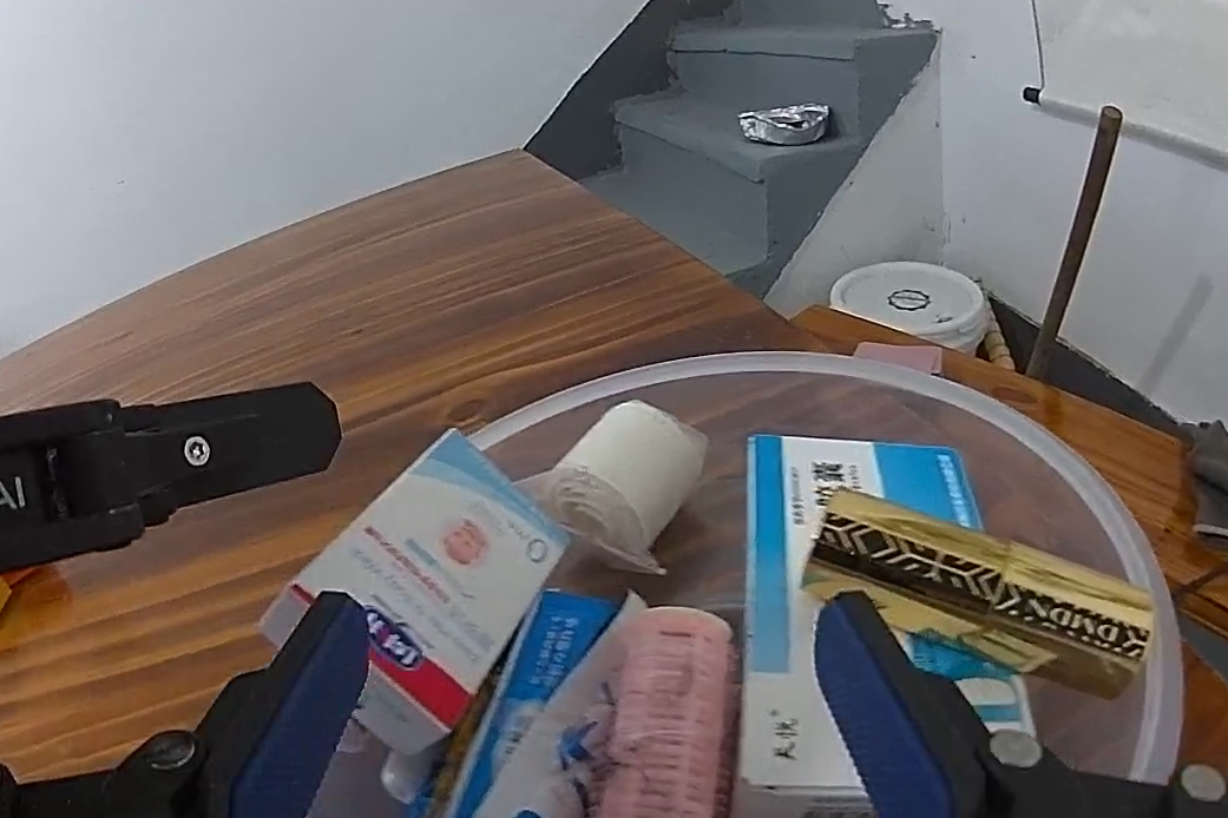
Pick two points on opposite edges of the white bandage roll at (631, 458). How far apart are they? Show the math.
Real size ≈ 4.9 cm
Edges: (580, 543), (661, 409)
Size in pixels = √((661 - 580)² + (543 - 409)²) = 157 px
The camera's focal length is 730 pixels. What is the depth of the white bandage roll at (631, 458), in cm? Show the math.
Depth = focal length × real size / size in pixels = 730 × 4.9 / 157 = 22.8 cm
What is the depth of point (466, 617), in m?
0.16
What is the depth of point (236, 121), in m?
1.71
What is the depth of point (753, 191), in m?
1.31
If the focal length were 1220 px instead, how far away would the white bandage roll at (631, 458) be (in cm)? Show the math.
Depth = focal length × real size / size in pixels = 1220 × 4.9 / 157 = 38.1 cm
